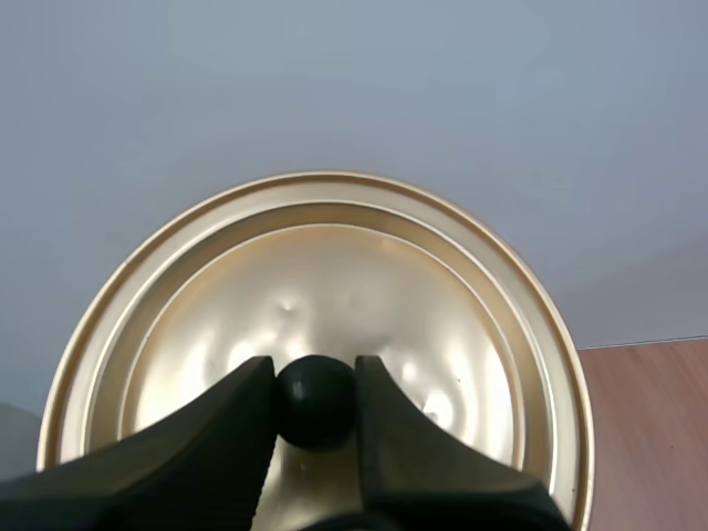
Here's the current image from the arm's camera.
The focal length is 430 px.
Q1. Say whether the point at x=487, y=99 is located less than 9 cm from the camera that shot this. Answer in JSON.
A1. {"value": false}

